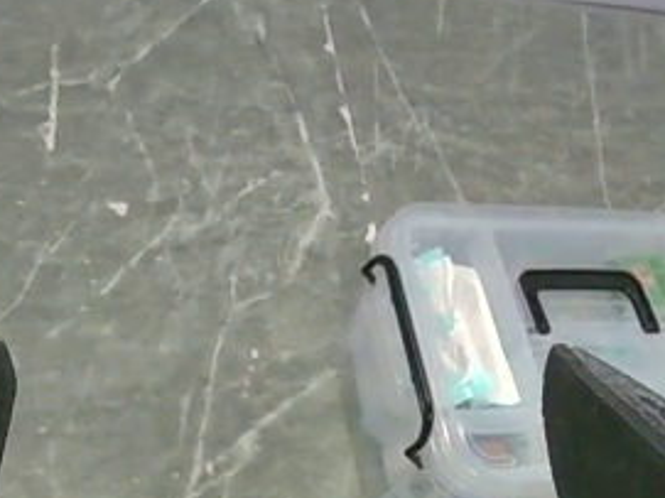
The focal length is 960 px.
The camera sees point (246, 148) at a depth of 70.2 centimeters.
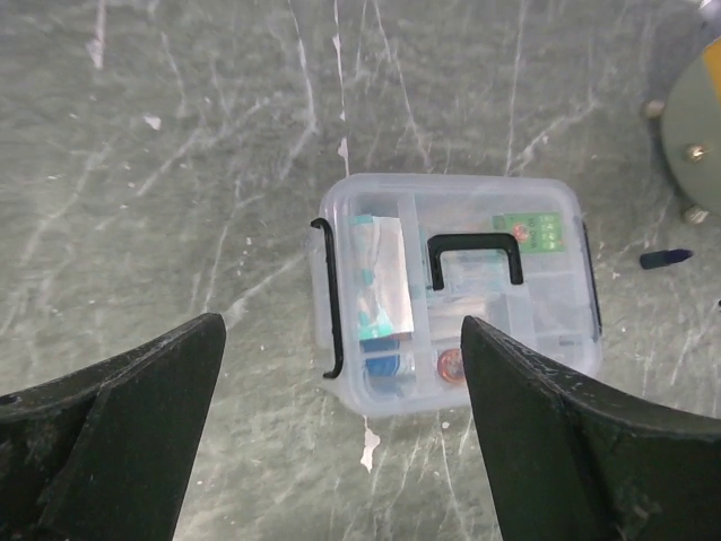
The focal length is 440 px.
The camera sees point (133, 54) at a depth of 39.9 centimeters.
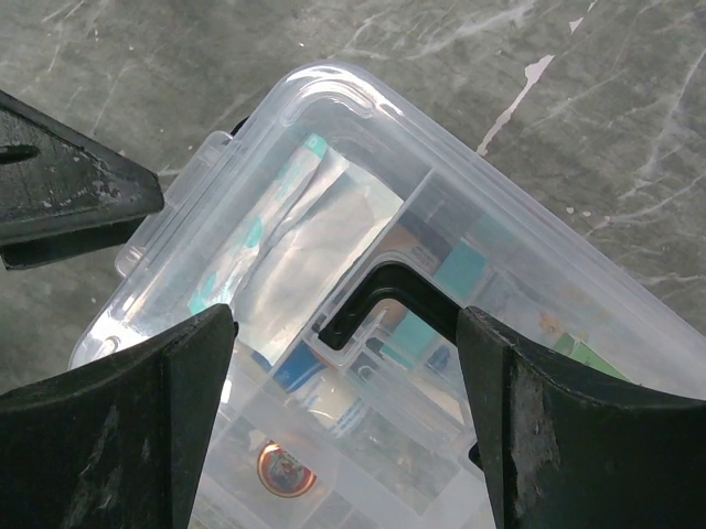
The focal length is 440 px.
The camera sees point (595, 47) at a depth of 27.2 centimeters.
